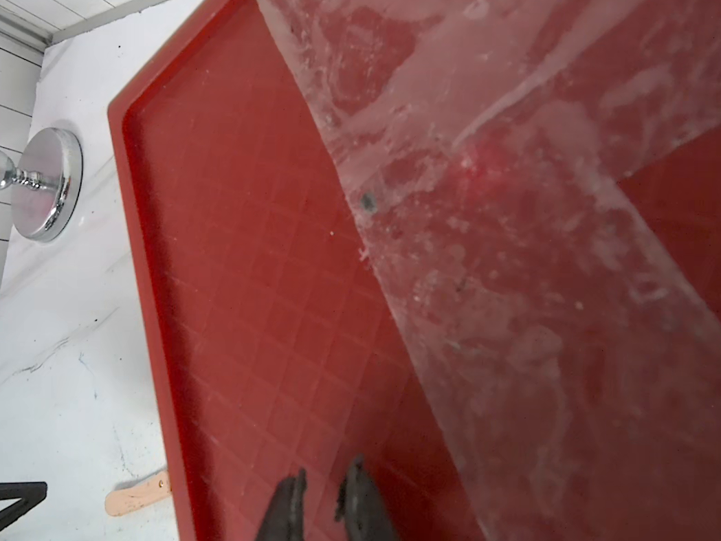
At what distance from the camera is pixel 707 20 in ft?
0.268

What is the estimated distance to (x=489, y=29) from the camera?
0.101 meters

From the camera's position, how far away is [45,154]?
23.22 inches

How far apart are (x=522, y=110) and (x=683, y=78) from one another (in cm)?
2.6

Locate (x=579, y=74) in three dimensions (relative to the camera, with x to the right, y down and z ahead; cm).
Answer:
(4.2, -3.5, 9.3)

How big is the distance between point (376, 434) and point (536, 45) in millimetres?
84

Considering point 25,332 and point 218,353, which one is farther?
point 25,332

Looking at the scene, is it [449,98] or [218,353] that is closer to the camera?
[449,98]

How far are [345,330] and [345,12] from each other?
76 millimetres

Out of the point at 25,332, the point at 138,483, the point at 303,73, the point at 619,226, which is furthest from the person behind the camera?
the point at 25,332

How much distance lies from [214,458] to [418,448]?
58mm

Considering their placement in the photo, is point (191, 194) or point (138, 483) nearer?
point (191, 194)

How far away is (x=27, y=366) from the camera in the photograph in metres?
0.553

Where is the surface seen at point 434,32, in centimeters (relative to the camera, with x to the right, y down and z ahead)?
(1.6, -5.1, 10.8)

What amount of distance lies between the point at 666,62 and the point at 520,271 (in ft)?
0.138

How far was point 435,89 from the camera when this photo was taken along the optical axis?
0.350ft

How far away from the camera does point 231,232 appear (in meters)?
0.133

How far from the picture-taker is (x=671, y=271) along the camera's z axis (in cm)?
8.2

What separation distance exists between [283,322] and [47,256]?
591 mm

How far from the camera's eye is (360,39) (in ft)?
0.384

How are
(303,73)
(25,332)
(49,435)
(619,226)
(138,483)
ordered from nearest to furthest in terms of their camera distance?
1. (619,226)
2. (303,73)
3. (138,483)
4. (49,435)
5. (25,332)

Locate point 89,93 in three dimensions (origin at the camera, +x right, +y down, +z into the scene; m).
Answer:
(-0.355, -0.215, 0.582)

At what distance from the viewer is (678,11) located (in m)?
0.084
